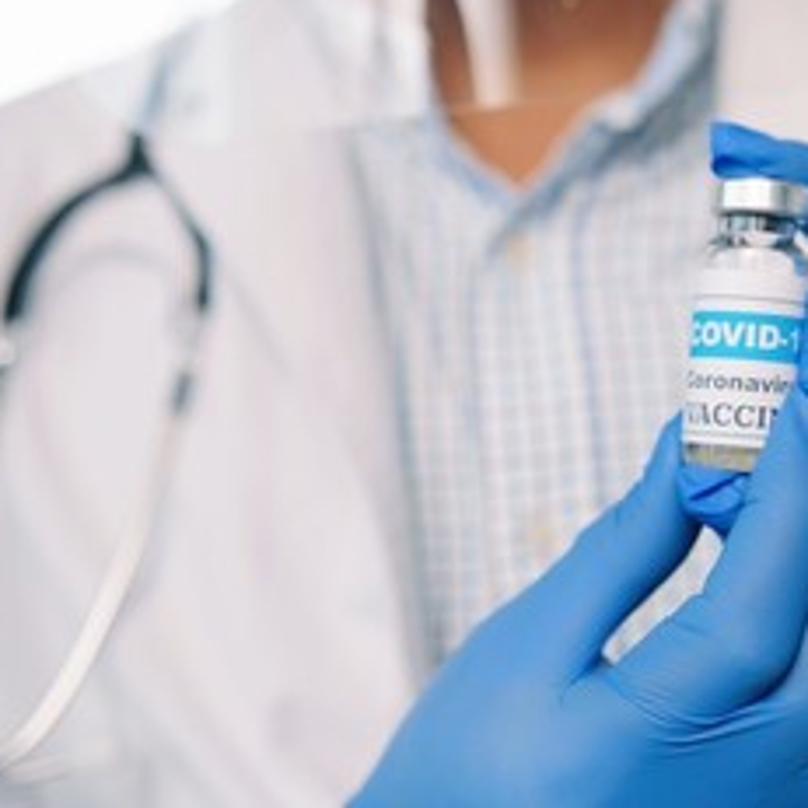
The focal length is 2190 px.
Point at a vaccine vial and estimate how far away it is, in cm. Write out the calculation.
Pixel: (746, 323)
Endpoints: (722, 466), (771, 180)
Apparent span = sqrt((771 - 722)^2 + (466 - 180)^2) = 290 px
Real span ≈ 4.2 cm
Depth = focal length * real span / apparent span = 2190 * 4.2 / 290 = 31.7 cm
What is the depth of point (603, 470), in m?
0.424
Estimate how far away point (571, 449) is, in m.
0.422
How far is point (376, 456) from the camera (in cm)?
42.2
